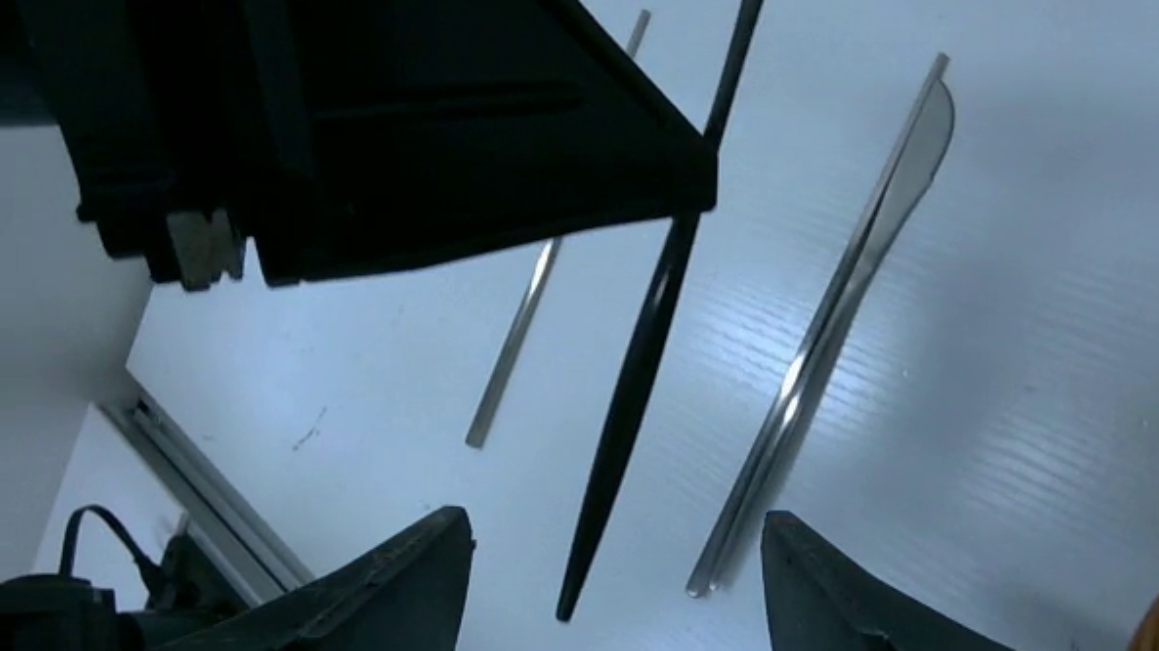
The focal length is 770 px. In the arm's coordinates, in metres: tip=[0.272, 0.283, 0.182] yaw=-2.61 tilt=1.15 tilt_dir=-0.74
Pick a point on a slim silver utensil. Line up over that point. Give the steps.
Slim silver utensil: at (919, 153)
Spot straight below the gripper: (877, 546)
Error right in the picture ≈ 0.026 m
Error up in the picture ≈ 0.148 m
Picture right, in the arm's axes = (cos(yaw), sin(yaw)) = (cos(-2.61), sin(-2.61)) = (-0.862, -0.507)
Picture up, in the arm's axes = (-sin(yaw), cos(yaw)) = (0.507, -0.862)
Move = error right × picture right + error up × picture up = 0.026 × (-0.862, -0.507) + 0.148 × (0.507, -0.862) = (0.053, -0.141) m
Target = tip + move = (0.272, 0.283) + (0.053, -0.141) = (0.325, 0.142) m
Distance to move = √(0.053² + (-0.141)²) = 0.151 m
Lined up before moving (within 0.02 m)? 0.151 ≥ 0.02, so no
